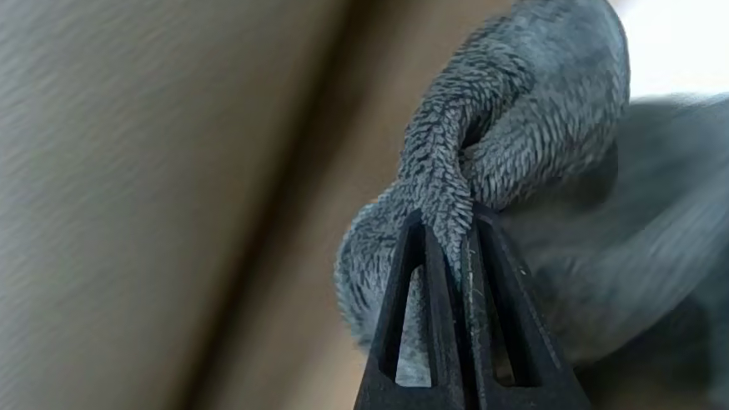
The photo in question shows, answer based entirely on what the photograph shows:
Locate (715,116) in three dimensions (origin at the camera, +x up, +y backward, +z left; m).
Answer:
(0.028, -0.161, -0.110)

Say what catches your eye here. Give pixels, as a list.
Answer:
- grey-teal fluffy wad [504, 121]

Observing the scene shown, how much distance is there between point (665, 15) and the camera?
177mm

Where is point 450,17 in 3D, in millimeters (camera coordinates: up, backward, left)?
(76, -222, -35)

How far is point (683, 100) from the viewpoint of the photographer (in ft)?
0.552

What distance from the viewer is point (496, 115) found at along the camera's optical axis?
11.9 centimetres

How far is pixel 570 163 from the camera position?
0.121 meters

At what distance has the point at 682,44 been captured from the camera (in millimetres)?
172

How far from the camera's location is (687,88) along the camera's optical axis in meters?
0.169

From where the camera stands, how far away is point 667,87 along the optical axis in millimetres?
173

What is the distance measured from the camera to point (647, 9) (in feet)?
0.593
